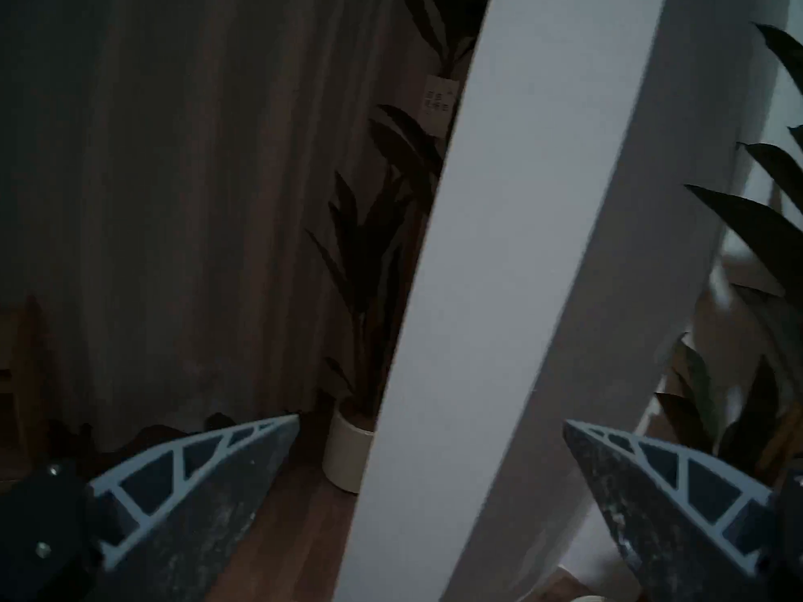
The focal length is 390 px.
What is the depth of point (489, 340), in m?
0.43
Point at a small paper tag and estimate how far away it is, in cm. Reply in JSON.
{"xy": [439, 90], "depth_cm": 85.6}
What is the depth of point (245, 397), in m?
1.13
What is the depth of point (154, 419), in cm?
100.2
